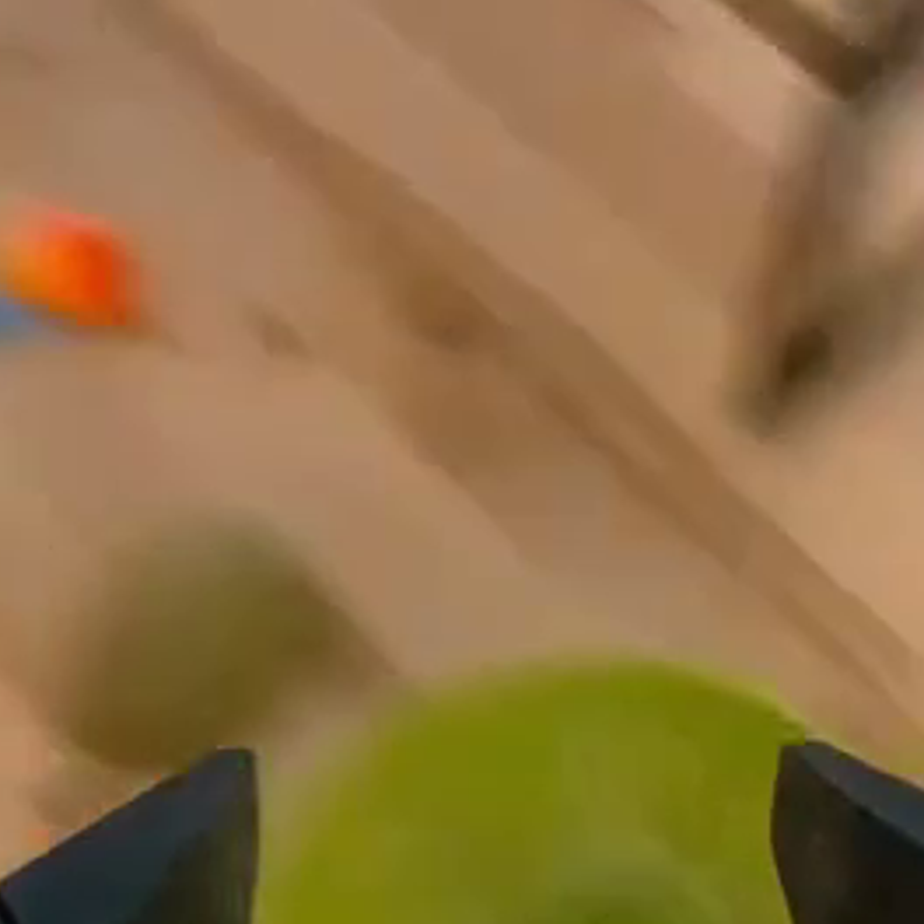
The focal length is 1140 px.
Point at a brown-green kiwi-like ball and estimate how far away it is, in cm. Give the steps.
Location: (211, 631)
Edges: (86, 750), (285, 543)
Size in pixels = √((285 - 86)² + (750 - 543)²) = 287 px
True size ≈ 8.0 cm
Distance = focal length × true size / size in pixels = 1140 × 8.0 / 287 = 31.8 cm
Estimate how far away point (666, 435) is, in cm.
31.3
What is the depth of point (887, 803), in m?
0.09
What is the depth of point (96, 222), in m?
0.35
